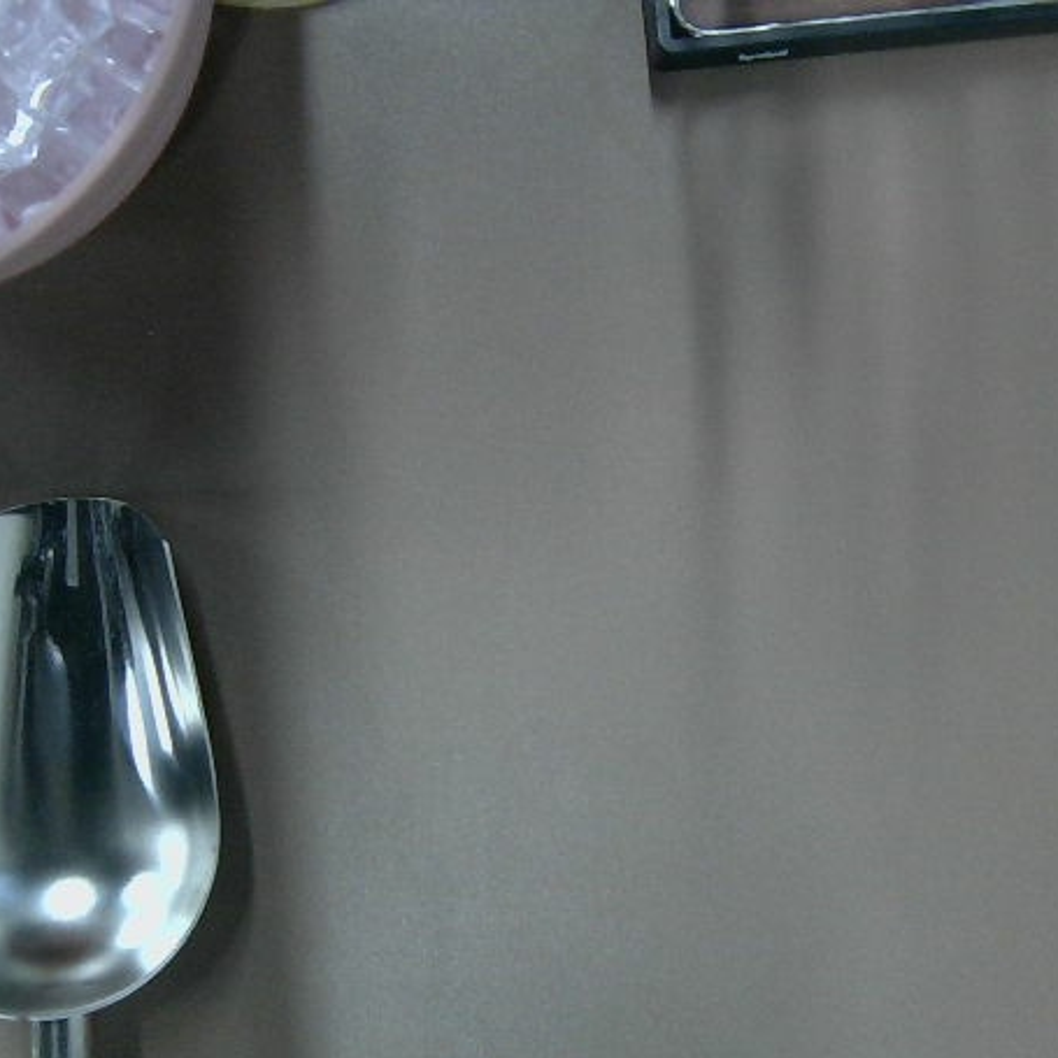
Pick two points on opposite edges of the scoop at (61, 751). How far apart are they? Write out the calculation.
Actual size ≈ 14.9 cm
Edge pixels: (15, 1016), (106, 501)
Size in the image = sqrt((106 - 15)^2 + (1016 - 501)^2) = 523 px
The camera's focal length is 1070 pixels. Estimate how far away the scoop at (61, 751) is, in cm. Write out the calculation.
Depth = focal length * actual size / size in the image = 1070 * 14.9 / 523 = 30.5 cm
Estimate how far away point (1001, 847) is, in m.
0.366
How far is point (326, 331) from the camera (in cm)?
33.5
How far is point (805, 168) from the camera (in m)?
0.341
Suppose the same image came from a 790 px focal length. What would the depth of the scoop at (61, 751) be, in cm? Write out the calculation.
Depth = focal length * actual size / size in the image = 790 * 14.9 / 523 = 22.5 cm
